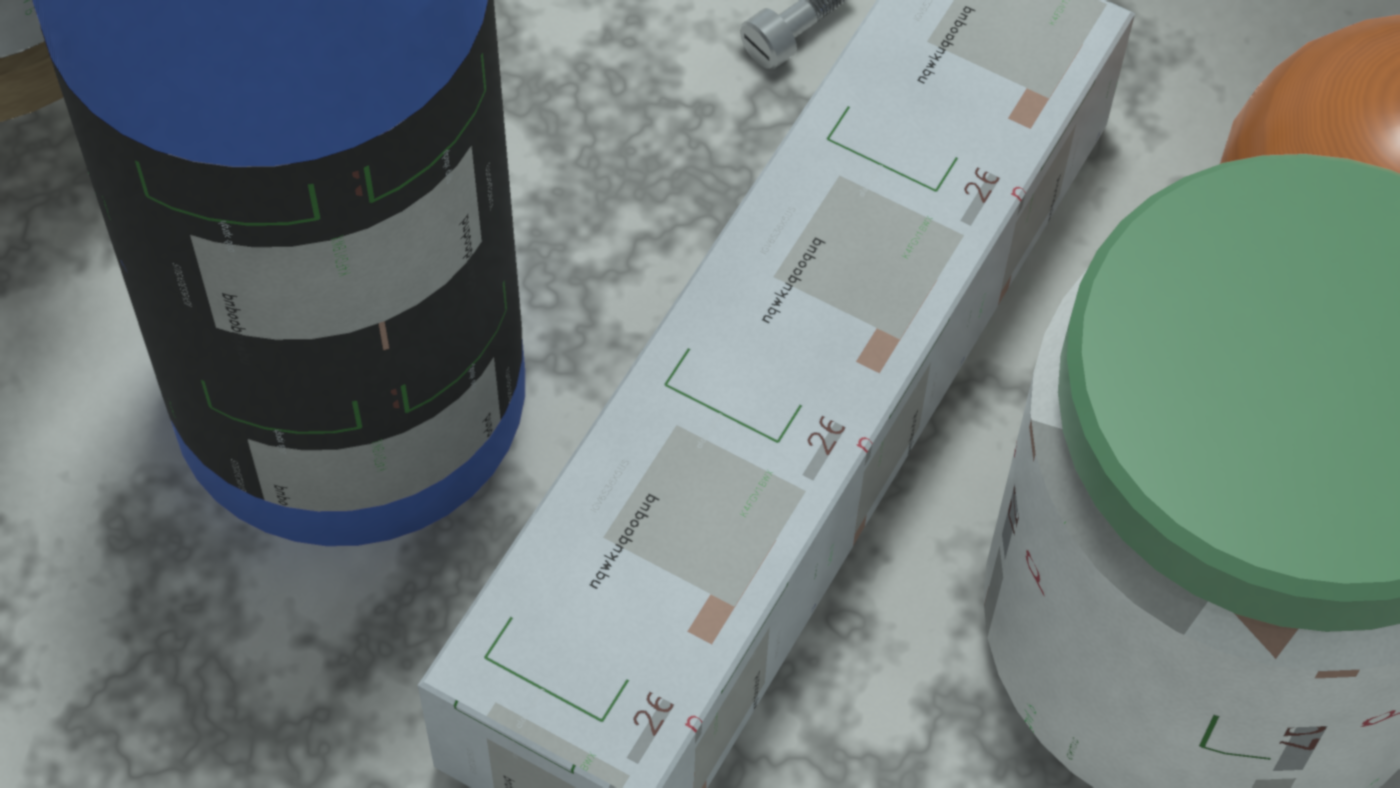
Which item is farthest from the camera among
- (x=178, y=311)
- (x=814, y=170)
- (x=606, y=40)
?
(x=606, y=40)

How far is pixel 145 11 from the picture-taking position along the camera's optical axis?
0.376 meters

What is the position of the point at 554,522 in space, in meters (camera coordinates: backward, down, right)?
(-0.471, 0.022, -0.025)

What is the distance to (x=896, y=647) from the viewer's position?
503mm

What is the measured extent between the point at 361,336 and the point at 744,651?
0.271ft

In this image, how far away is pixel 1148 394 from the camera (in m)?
0.417

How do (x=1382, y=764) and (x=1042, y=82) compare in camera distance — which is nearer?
(x=1382, y=764)

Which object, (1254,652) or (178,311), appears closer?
(1254,652)

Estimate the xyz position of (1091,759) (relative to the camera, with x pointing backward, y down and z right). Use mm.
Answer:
(-476, 63, 68)

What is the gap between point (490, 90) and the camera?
0.429 metres

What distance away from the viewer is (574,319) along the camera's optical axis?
21.09 inches

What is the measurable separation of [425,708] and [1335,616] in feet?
0.502

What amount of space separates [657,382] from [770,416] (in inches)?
0.82

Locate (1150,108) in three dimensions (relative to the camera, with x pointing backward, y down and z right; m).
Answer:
(-0.561, -0.058, 0.092)

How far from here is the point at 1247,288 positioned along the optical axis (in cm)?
42.6

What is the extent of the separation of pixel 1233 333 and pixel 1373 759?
0.087 meters

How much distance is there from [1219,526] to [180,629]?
0.651 feet

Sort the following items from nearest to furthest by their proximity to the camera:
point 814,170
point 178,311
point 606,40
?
1. point 178,311
2. point 814,170
3. point 606,40

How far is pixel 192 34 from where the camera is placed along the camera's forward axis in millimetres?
376

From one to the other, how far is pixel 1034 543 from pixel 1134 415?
40mm

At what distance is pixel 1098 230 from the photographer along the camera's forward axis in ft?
1.795

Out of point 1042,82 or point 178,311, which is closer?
point 178,311

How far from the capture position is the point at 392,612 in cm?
50.5
